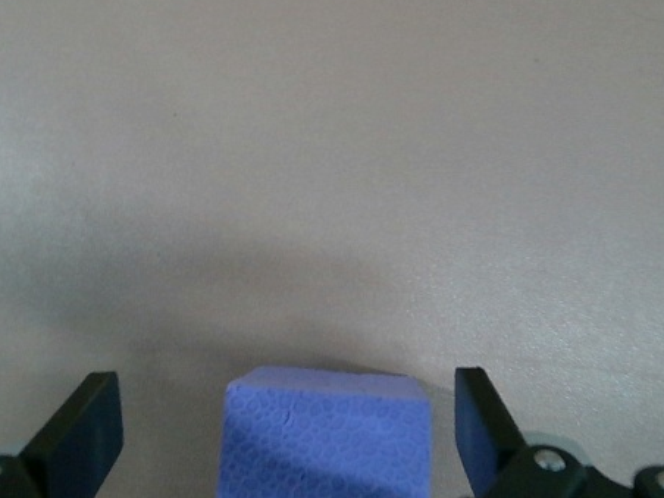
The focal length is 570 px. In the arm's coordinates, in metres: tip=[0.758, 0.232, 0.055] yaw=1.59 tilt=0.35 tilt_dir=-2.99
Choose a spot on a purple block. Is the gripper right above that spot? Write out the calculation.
Purple block: at (320, 447)
Going straight down, the gripper lands at: (290, 376)
Error right in the image ≈ 0.010 m
Error up in the image ≈ -0.017 m
Image right, in the arm's axes = (cos(yaw), sin(yaw)) = (cos(1.59), sin(1.59)) = (-0.019, 1.000)
Image up, in the arm's axes = (-sin(yaw), cos(yaw)) = (-1.000, -0.019)
Move = error right × image right + error up × image up = 0.010 × (-0.019, 1.000) + (-0.017) × (-1.000, -0.019) = (0.017, 0.010) m
Goal = tip + move = (0.758, 0.232) + (0.017, 0.010) = (0.775, 0.242) m
Length of the move = √(0.017² + 0.010²) = 0.01972 m
Lined up (within 0.02 m)? 0.01972 < 0.02, so yes
